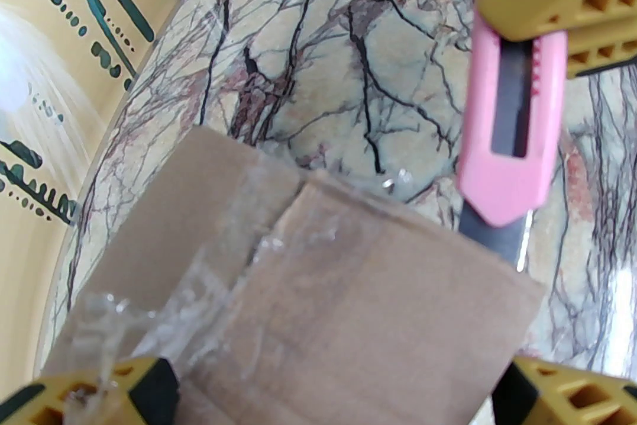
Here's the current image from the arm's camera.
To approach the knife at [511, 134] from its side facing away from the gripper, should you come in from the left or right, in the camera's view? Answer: Right.
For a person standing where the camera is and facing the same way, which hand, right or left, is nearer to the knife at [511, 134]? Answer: Right.
